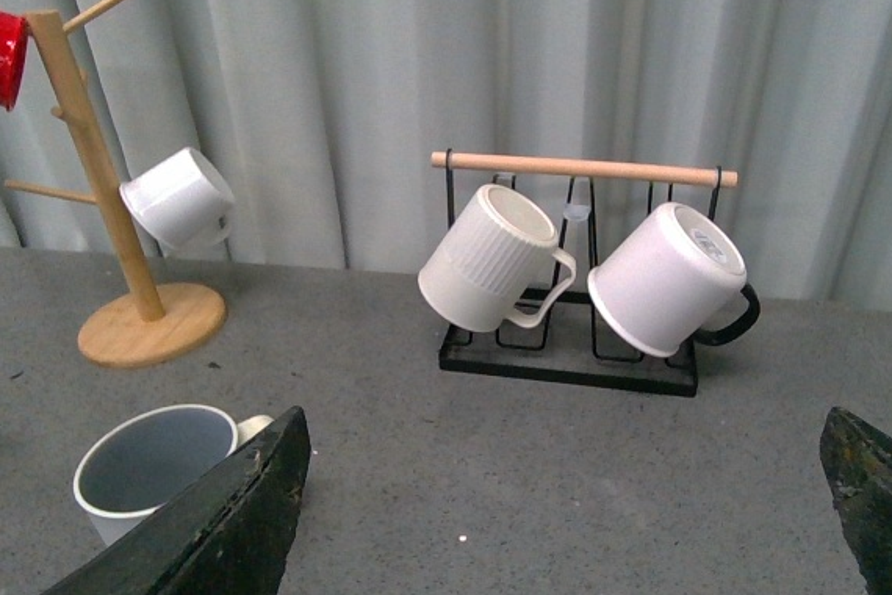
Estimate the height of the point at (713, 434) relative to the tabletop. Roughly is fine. 0 cm
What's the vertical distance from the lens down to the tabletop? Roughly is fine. 35 cm
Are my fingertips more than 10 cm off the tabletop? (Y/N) Y
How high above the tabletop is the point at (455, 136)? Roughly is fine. 16 cm
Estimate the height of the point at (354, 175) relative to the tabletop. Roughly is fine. 11 cm
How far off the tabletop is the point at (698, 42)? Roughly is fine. 25 cm
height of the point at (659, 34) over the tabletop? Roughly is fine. 26 cm
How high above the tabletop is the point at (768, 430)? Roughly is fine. 0 cm
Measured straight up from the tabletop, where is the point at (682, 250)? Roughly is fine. 15 cm
